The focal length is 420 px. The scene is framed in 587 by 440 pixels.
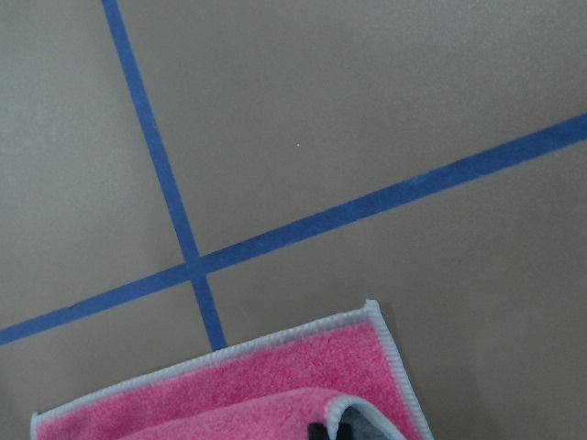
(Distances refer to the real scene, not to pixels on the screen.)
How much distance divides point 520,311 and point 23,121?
0.310 metres

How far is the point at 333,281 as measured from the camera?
209mm

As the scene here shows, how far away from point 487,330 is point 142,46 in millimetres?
235

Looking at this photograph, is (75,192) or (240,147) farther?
(75,192)

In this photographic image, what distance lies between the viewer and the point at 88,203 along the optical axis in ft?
0.854

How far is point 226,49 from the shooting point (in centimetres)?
22.6

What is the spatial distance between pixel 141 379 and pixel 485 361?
18.7cm

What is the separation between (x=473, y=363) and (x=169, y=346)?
0.161 metres

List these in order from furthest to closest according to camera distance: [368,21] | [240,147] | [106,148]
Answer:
[106,148]
[240,147]
[368,21]

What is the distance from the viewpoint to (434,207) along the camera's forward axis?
0.192 metres

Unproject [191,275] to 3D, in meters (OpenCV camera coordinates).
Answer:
(-0.057, 0.032, 0.236)

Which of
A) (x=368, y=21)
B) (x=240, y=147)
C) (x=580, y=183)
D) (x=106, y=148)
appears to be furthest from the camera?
(x=106, y=148)

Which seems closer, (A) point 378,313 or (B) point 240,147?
(A) point 378,313

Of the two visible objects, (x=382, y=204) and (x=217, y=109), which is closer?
(x=382, y=204)

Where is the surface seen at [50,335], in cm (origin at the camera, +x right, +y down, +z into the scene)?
(-15.8, 7.6, 27.4)

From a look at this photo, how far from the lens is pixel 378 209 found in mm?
200

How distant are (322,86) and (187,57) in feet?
0.265

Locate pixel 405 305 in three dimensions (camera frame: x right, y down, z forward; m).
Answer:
(0.052, 0.041, 0.197)

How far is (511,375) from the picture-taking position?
0.599ft

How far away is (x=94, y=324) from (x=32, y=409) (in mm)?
84

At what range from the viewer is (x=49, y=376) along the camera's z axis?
0.904ft

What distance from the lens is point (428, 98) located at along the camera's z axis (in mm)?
191

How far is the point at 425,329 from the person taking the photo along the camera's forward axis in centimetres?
19.4
